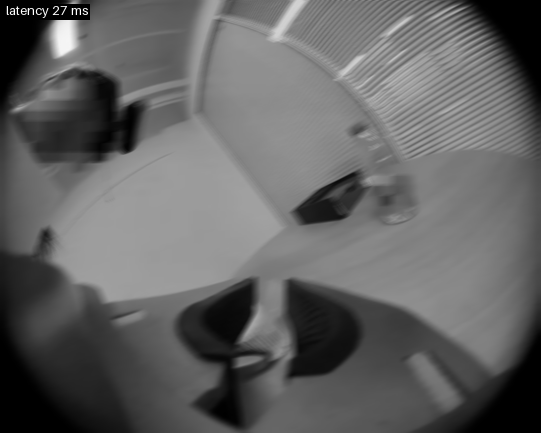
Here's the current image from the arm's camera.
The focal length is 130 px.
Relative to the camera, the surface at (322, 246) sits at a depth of 32.3 cm.
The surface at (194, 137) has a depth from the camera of 140.1 cm.
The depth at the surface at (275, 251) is 53.0 cm.
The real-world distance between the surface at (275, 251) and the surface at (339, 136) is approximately 65.4 cm.
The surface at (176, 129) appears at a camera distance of 132.4 cm.
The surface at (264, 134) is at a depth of 86.4 cm.
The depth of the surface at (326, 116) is 52.9 cm.
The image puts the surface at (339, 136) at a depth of 55.2 cm.
